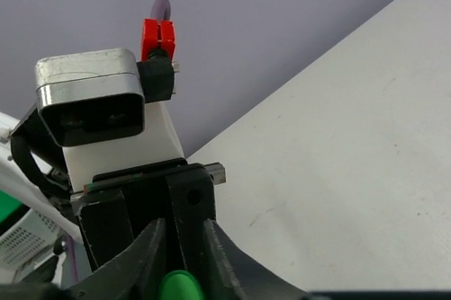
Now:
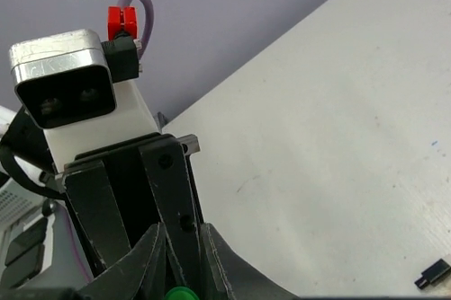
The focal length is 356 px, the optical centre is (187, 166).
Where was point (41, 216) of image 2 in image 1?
[53, 254]
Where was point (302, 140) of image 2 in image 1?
[318, 171]
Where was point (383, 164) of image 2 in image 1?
[406, 192]
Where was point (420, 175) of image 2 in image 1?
[448, 202]
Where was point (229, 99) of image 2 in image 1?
[244, 135]
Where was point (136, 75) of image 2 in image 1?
moved
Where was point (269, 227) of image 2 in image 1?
[283, 262]
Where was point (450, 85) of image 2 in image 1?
out of view
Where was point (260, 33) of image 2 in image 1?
[276, 74]
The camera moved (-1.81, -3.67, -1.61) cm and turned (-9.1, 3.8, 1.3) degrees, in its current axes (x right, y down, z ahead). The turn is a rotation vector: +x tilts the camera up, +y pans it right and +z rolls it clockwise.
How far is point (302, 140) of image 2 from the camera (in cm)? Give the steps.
In image 1: (318, 171)
Lens distortion: small
Without the rotation = (318, 171) rotated by (9.1, -3.8, -1.3) degrees = (292, 112)
Parallax in y = 112 - 140 = -28 px
Pixels from centre = 112 - 166 = -54 px
Depth = (focal length × move down - pixels from centre × move ahead) / parallax = (356 × (-3.67) - (-54) × (-1.61)) / (-28) = (-1306.52 - 86.94) / (-28) = -1393.46 / (-28) = 49.8 cm
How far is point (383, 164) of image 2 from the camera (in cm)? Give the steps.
In image 1: (406, 192)
Lens distortion: small
Without the rotation = (406, 192) rotated by (9.1, -3.8, -1.3) degrees = (375, 131)
Parallax in y = 131 - 164 = -33 px
Pixels from centre = 131 - 166 = -35 px
Depth = (focal length × move down - pixels from centre × move ahead) / parallax = (356 × (-3.67) - (-35) × (-1.61)) / (-33) = (-1306.52 - 56.35) / (-33) = -1362.87 / (-33) = 41.3 cm
